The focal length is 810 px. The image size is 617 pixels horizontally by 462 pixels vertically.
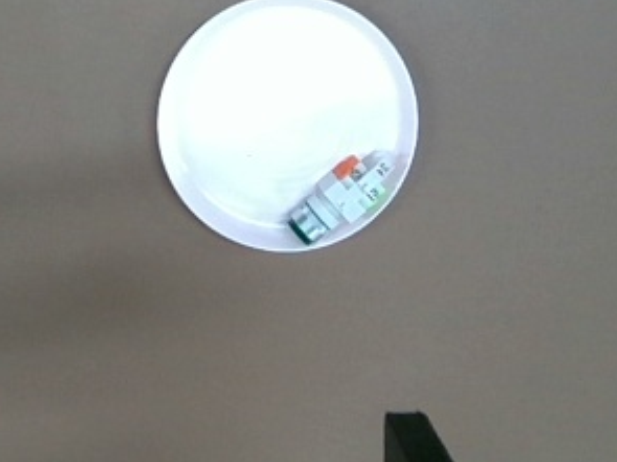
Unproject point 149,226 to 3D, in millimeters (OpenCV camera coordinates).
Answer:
(-119, -3, 598)

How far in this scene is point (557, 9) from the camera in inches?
23.29

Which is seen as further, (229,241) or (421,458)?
(229,241)

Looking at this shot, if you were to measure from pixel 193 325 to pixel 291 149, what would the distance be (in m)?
0.153

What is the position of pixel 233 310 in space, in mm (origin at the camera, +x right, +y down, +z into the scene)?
(-58, 59, 620)

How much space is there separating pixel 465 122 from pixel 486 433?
0.242 m

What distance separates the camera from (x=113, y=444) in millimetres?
636

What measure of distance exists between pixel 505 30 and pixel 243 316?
0.933ft

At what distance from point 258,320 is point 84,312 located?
0.131 metres

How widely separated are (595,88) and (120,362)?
15.98 inches

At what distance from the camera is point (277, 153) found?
58.9cm

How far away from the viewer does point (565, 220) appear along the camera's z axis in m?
0.630

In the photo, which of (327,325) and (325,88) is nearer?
(325,88)

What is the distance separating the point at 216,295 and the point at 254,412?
9.7 centimetres

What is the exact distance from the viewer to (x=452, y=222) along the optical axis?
0.621 m

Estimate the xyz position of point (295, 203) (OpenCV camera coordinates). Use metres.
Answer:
(-0.010, -0.020, 0.599)

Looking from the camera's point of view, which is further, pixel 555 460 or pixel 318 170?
pixel 555 460

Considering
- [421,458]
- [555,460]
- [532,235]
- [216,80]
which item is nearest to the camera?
[421,458]

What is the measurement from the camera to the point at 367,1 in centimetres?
57.5

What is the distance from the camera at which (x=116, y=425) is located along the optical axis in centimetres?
63.2

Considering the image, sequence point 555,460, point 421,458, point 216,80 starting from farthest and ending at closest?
point 555,460, point 216,80, point 421,458

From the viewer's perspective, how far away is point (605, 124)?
24.25 inches

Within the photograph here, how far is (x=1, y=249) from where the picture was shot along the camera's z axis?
0.590 metres
